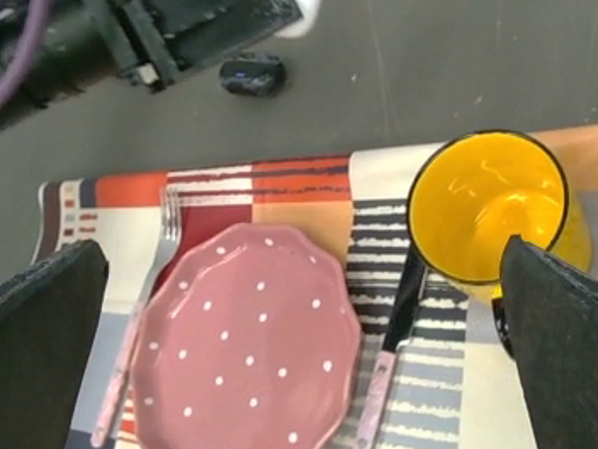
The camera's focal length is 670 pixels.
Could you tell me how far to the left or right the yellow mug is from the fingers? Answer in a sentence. Measured sideways from the fingers, the position of the yellow mug is 11.4 cm right.
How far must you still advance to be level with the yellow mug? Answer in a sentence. Counting only the direction the gripper points, the yellow mug is ahead of the jaw tips by 17.5 cm.
